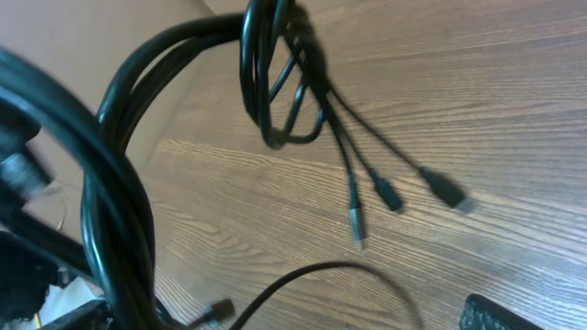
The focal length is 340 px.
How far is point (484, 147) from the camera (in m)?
0.399
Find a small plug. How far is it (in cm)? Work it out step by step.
Pixel: (444, 187)
Edges: (421, 167), (461, 203)
Size in pixels = √((461 - 421)² + (203 - 167)²) = 54 px
True size ≈ 6.8 cm
Distance = focal length · true size / size in pixels = 340 · 6.8 / 54 = 42.8 cm
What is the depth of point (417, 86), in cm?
50.1
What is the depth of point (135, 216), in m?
0.085
